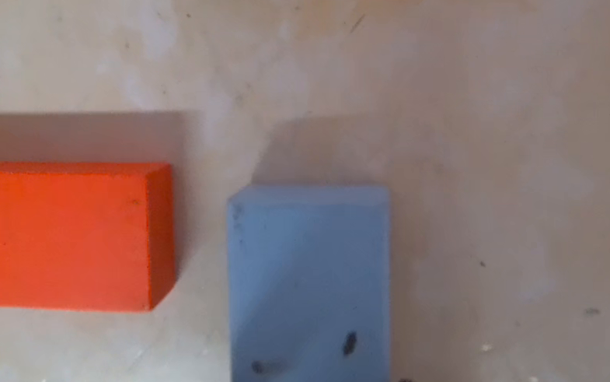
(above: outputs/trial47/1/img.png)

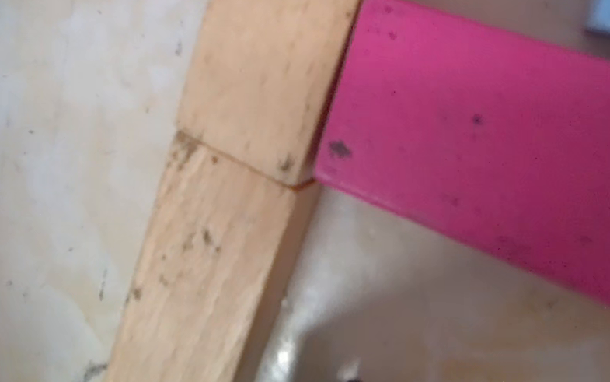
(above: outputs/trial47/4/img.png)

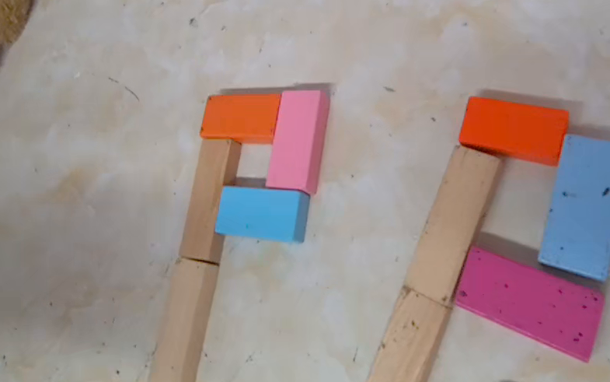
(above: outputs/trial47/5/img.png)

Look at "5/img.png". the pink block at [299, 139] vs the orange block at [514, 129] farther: the pink block
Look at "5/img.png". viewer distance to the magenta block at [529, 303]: 251mm
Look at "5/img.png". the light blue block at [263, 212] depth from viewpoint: 323mm
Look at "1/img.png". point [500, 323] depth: 108mm
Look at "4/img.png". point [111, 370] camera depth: 105mm
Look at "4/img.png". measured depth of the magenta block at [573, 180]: 70mm
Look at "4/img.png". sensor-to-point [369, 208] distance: 96mm
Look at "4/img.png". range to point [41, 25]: 114mm
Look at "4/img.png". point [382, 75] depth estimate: 76mm
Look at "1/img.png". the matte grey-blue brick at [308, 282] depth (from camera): 92mm
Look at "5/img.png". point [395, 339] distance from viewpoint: 275mm
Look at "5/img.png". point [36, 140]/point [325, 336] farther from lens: point [36, 140]
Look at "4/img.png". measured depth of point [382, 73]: 76mm
